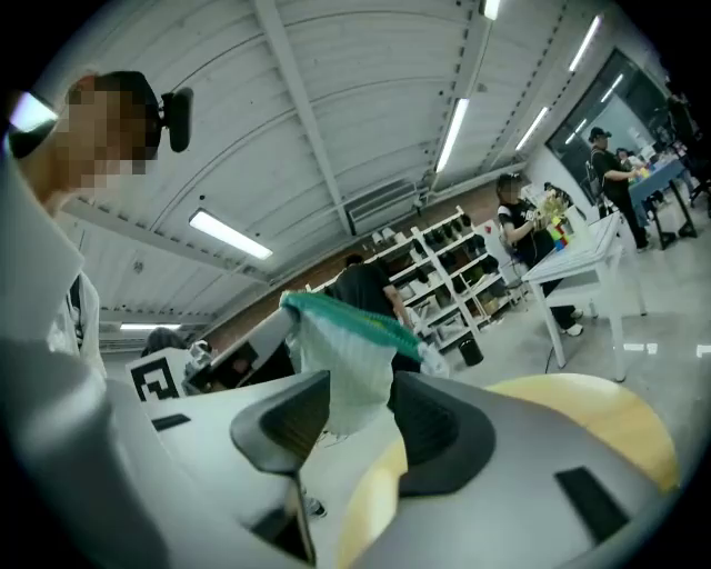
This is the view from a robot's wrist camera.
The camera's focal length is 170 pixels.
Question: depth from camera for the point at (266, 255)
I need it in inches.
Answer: 87.1 in.

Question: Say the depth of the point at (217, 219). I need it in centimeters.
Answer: 127.8 cm.

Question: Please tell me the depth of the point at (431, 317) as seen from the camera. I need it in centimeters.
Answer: 240.6 cm.

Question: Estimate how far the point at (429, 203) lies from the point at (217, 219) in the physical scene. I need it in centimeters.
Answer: 359.3 cm.

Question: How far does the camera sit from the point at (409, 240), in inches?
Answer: 102.0 in.

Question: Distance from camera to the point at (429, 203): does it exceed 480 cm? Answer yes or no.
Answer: No.

